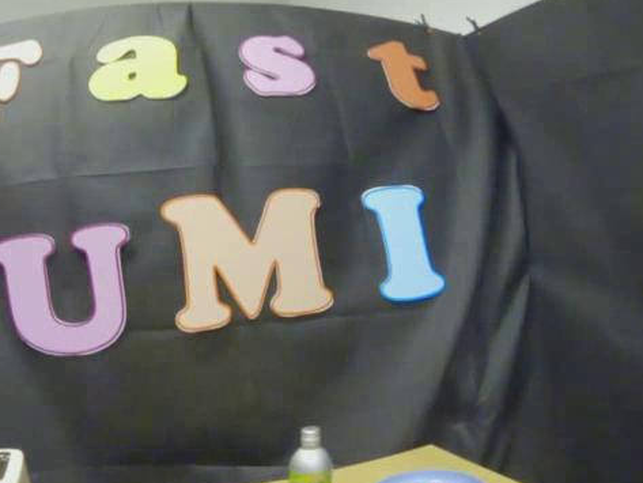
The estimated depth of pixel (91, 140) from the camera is 0.928 meters.
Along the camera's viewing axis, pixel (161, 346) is 0.848 meters out.
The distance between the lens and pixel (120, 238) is 0.879 meters.
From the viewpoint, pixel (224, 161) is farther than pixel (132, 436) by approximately 0.252 meters.
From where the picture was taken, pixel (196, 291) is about 0.903 meters away.
